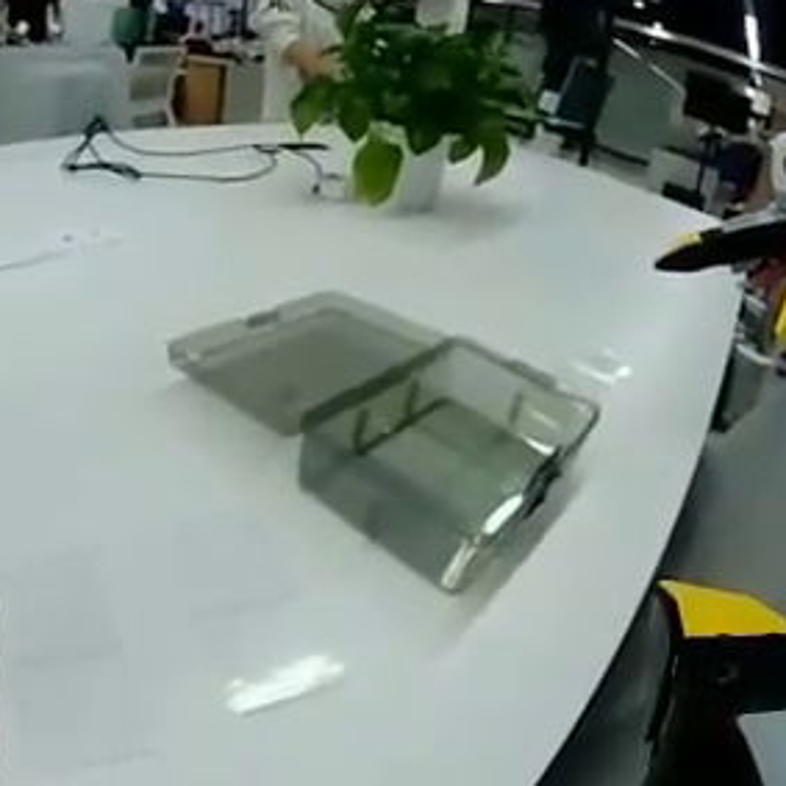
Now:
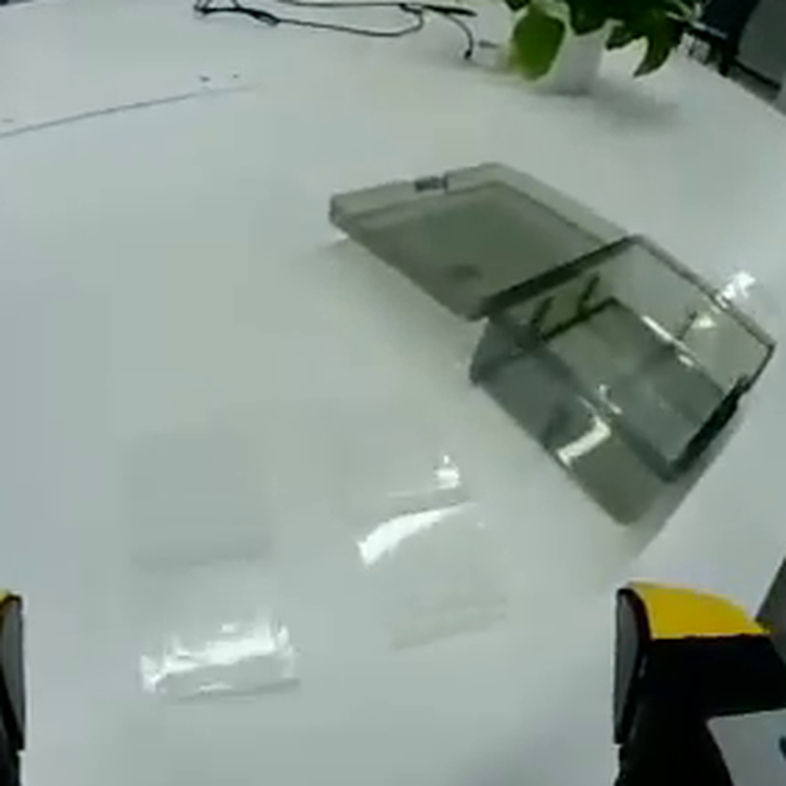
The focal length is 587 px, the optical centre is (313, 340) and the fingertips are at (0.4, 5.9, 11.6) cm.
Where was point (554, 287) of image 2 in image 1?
[374, 396]
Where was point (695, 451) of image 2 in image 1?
[520, 520]
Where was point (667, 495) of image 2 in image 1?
[501, 562]
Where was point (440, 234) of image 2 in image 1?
[270, 364]
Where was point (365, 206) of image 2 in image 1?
[201, 347]
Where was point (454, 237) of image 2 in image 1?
[283, 364]
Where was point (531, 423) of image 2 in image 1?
[357, 519]
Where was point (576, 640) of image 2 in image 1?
[417, 704]
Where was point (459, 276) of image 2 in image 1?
[285, 399]
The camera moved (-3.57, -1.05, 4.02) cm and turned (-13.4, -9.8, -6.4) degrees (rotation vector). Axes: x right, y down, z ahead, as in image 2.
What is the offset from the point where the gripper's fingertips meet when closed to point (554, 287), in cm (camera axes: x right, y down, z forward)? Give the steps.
In image 1: (374, 396)
Lens distortion: too large to triangulate
Depth ≈ 29.6 cm
Right of the camera ≈ 12.9 cm
Down from the camera ≈ -2.8 cm
Offset = (right, down, depth) − fingertips = (12.9, -2.8, 29.6) − (0.4, 5.9, 11.6) = (12.5, -8.7, 18.0) cm
Is that point where the fingertips would close? no
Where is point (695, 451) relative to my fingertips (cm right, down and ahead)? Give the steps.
In image 1: (520, 520)
Lens distortion: too large to triangulate
Depth ≈ 20.6 cm
Right of the camera ≈ 16.1 cm
Down from the camera ≈ 4.7 cm
Offset = (right, down, depth) − fingertips = (16.1, 4.7, 20.6) − (0.4, 5.9, 11.6) = (15.7, -1.2, 9.0) cm
Is that point where the fingertips would close? no
